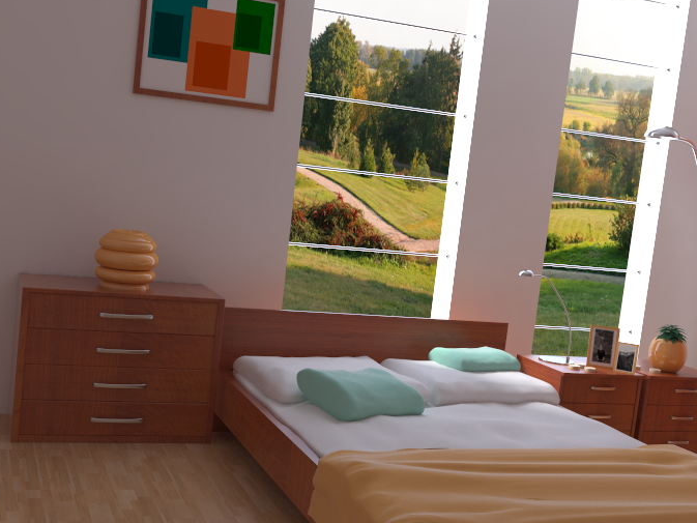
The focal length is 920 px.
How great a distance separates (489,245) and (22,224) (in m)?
2.28

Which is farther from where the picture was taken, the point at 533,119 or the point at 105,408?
the point at 533,119

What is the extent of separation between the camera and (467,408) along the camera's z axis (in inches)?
145

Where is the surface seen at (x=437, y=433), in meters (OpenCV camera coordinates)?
(0.31, 0.60, 3.25)

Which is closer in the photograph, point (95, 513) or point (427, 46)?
point (95, 513)

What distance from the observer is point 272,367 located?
3.67 metres

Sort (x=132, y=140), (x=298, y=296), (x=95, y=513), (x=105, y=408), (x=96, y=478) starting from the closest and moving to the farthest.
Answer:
(x=95, y=513) → (x=96, y=478) → (x=105, y=408) → (x=132, y=140) → (x=298, y=296)

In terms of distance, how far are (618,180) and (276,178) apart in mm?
3555

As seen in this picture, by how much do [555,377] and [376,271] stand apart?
2727 mm

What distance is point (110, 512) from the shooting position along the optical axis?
2974 millimetres

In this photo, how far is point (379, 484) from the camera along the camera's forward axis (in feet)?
8.50

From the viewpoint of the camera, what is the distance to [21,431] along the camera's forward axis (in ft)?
11.6

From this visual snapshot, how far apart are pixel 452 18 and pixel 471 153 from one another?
7.87ft

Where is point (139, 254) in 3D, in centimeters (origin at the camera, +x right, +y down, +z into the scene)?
(-86, -3, 372)

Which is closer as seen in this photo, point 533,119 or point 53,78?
point 53,78

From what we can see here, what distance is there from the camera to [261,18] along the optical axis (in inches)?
162

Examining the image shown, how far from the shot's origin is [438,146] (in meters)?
6.76

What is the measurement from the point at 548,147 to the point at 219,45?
1.79 m

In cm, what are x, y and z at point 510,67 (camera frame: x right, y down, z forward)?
(80, -96, 463)

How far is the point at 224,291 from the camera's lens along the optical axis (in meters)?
4.21

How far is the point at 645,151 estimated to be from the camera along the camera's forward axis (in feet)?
17.1

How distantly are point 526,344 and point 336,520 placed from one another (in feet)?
8.03

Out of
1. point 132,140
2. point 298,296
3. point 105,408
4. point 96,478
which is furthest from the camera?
point 298,296
